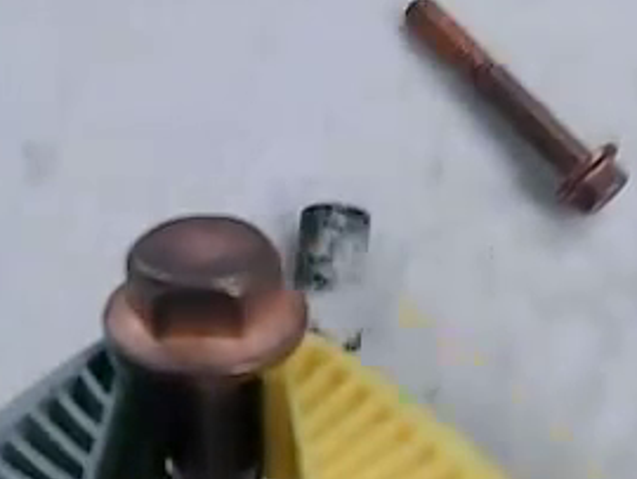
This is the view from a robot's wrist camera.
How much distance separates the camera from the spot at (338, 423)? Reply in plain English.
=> Looks like 10.9 cm.
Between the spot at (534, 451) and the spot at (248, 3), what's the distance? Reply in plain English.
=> Close to 14.5 cm.
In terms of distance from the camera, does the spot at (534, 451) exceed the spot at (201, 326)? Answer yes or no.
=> yes
